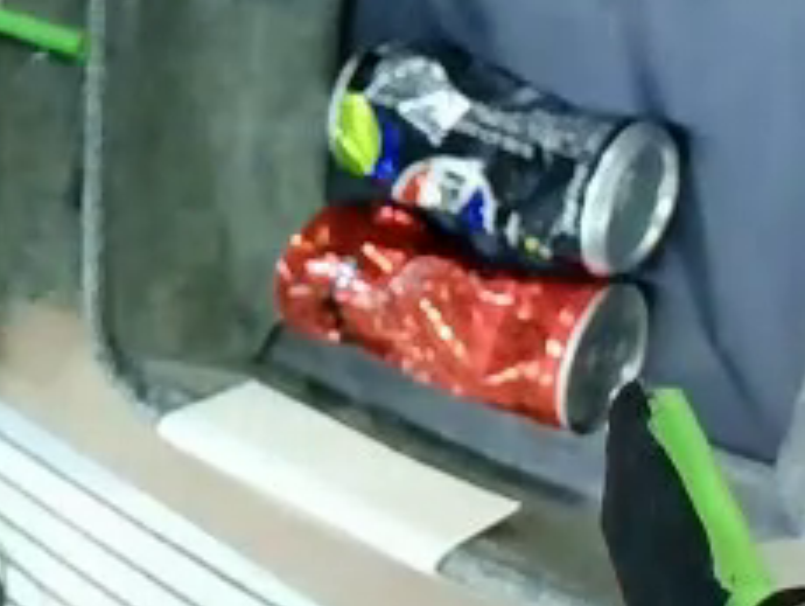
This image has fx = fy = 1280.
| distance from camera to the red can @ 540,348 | 15.3 inches |
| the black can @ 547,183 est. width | 2.3 inches |
